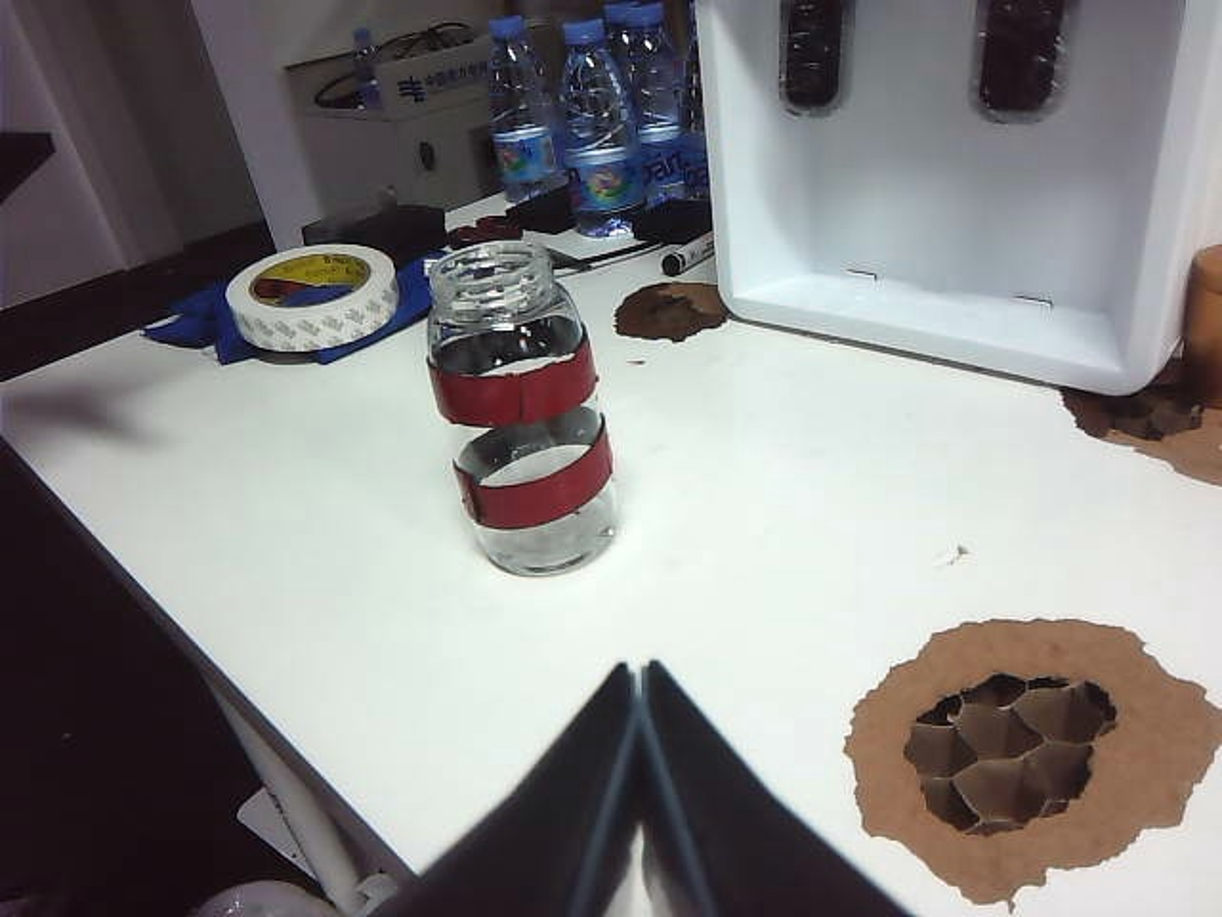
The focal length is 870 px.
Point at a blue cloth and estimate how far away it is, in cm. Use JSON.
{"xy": [201, 323], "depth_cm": 66.1}
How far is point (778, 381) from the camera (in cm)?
48.0
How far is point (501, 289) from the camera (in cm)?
31.2
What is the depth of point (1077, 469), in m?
0.38
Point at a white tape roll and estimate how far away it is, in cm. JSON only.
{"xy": [273, 325], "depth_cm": 58.0}
